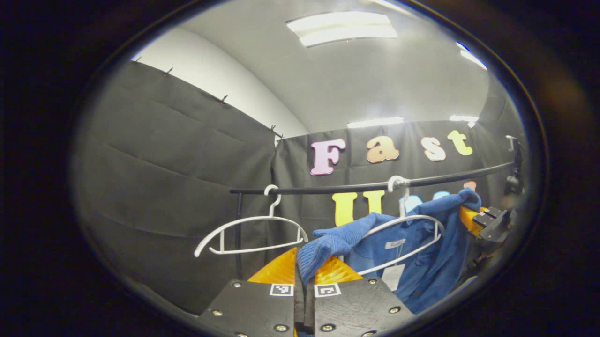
[request] So how far away from us is the point at <304, 84> in this picture? In cm, please. Round it. Digits only.
[reply] 194
[request] From where this photo was taken, how far away is the point at <253, 174>? In cm, please. Round it. Digits only.
[reply] 113
[request] Tell me how far into the scene the point at <237, 163> sits, measured from the camera. In cm, please. Round it. Digits only.
[reply] 104
[request] What's the range from the camera to the point at <247, 94>? In cm, please. Round it. Digits only.
[reply] 149
[request] Next, the distance between the point at <242, 194> and the point at <251, 247>. In cm, please. Round it. Digits only.
[reply] 70
[request] what is distance of the point at <251, 247> to the camera
In cm, please. Round it. Digits only.
[reply] 90
